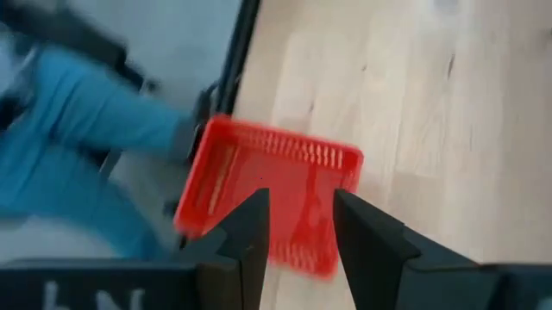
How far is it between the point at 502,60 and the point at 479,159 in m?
0.107

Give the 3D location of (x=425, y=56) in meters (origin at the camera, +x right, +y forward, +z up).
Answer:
(0.161, 0.300, 0.108)

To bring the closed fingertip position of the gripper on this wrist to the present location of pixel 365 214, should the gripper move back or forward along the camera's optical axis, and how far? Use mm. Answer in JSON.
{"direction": "back", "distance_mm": 29}

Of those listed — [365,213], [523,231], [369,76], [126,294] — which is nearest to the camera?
[126,294]

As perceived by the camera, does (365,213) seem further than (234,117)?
No

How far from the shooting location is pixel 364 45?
319 millimetres

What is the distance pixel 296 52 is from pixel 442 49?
0.159 metres

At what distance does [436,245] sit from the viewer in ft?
0.208

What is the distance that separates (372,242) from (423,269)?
0.019 meters

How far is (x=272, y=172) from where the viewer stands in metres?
0.309

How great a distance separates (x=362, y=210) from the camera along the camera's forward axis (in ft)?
0.275

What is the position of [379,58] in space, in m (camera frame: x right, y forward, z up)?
(0.116, 0.311, 0.110)

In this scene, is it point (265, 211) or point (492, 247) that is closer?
point (265, 211)

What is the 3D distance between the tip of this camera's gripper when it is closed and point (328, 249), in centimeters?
18.3

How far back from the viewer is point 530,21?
0.933 ft

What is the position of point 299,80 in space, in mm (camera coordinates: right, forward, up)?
(27, 326, 88)

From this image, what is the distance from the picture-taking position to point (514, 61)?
27.9cm

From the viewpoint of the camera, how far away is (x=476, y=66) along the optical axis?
0.286m

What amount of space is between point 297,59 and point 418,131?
0.518 ft

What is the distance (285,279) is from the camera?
281 mm

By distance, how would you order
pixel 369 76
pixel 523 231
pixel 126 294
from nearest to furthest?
pixel 126 294, pixel 523 231, pixel 369 76

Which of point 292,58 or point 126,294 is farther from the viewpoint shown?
point 292,58

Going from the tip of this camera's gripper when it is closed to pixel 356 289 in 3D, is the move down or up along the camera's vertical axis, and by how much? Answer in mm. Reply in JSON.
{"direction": "down", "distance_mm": 21}

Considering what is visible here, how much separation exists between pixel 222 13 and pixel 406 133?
0.298 m

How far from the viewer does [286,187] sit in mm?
301

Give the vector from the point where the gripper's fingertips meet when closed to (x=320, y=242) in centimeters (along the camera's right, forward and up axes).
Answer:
(3.3, 17.0, -6.8)
